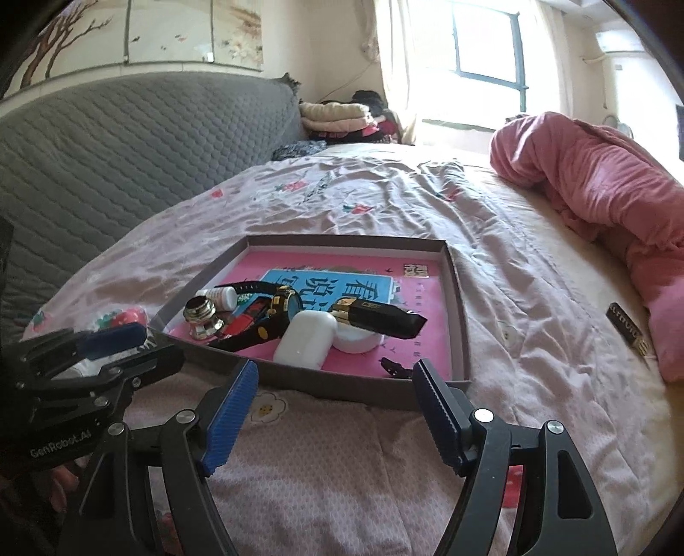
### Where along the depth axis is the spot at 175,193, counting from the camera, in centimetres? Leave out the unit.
75.2

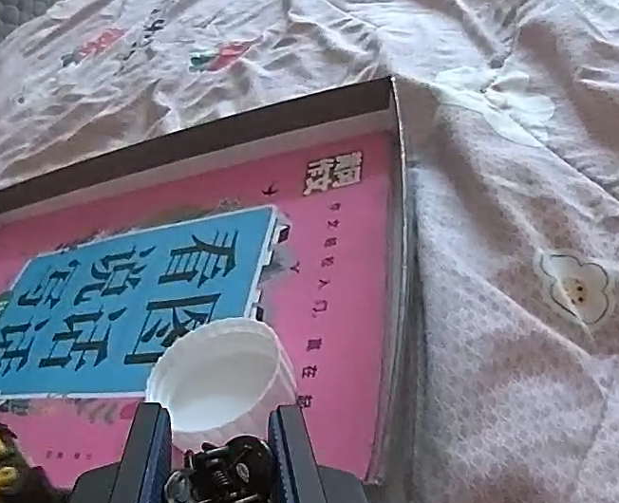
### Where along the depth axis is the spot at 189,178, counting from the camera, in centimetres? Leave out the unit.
34.3

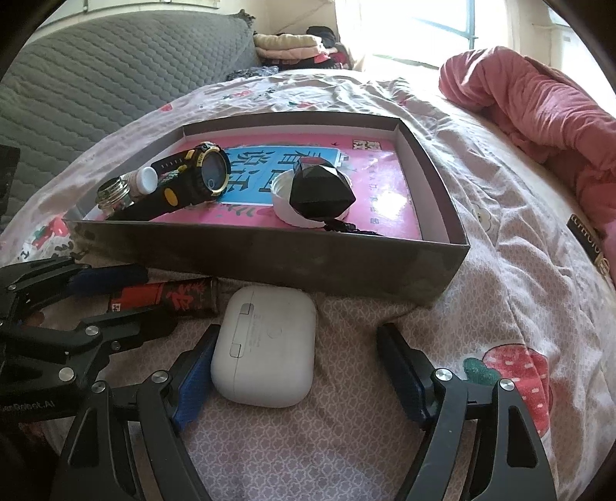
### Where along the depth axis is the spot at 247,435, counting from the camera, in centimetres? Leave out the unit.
7.4

